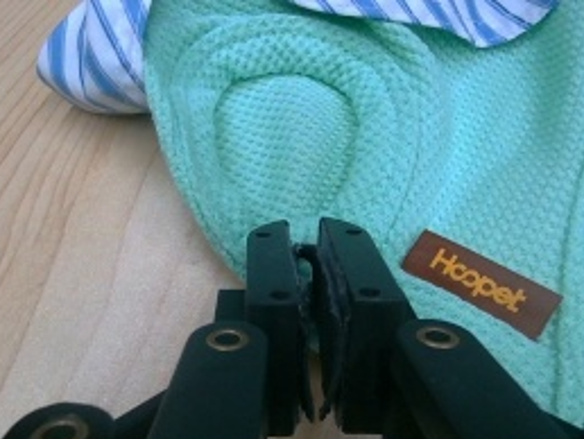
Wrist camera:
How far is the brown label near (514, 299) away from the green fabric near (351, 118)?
Roughly 2.2 inches.

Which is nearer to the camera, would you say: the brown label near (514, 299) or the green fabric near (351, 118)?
The brown label.

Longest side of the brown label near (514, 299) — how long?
1.1 inches or so.

